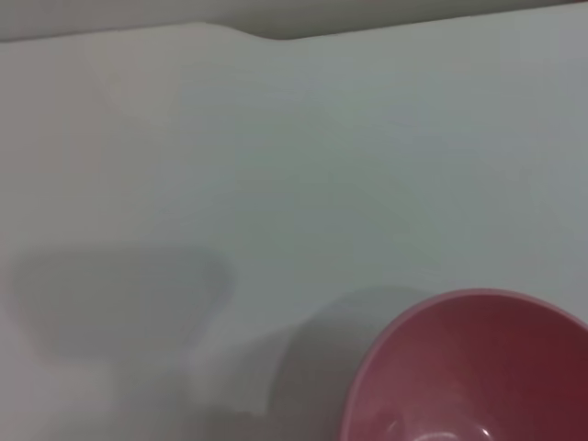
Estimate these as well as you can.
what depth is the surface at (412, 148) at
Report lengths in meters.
0.387
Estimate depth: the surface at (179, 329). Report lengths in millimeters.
311
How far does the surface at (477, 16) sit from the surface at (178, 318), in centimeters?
33.6
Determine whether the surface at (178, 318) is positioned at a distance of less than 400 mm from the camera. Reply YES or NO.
YES
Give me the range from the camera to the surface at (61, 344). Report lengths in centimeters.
30.2
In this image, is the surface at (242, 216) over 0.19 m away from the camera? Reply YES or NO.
YES
